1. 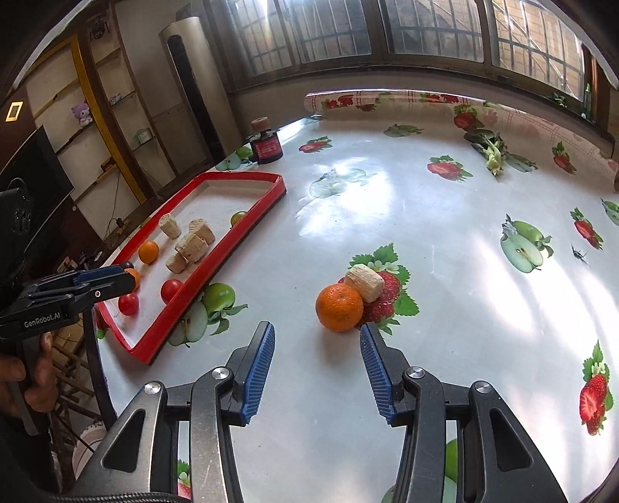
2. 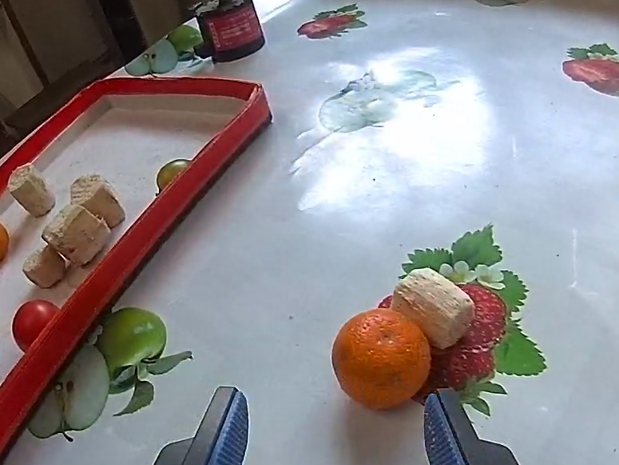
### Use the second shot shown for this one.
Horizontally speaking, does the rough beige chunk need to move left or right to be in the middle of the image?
right

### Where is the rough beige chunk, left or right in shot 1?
left

